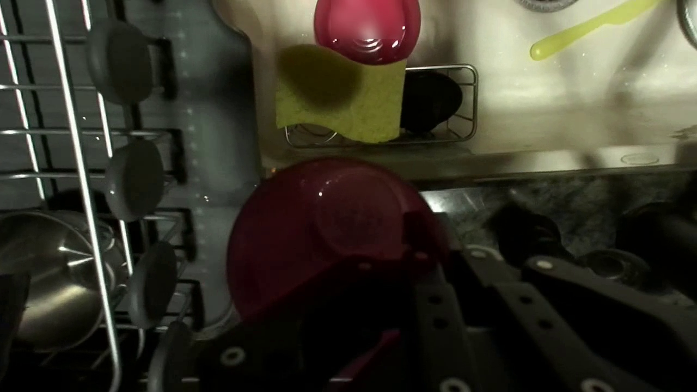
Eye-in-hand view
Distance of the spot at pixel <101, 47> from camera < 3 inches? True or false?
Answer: False
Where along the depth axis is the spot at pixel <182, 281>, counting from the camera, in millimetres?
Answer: 327 millimetres
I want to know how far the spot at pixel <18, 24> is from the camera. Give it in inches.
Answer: 10.6 inches
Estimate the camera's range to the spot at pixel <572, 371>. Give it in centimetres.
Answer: 7.3 centimetres
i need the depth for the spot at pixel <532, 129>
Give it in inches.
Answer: 16.7 inches
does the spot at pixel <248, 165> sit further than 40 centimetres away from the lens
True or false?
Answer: False
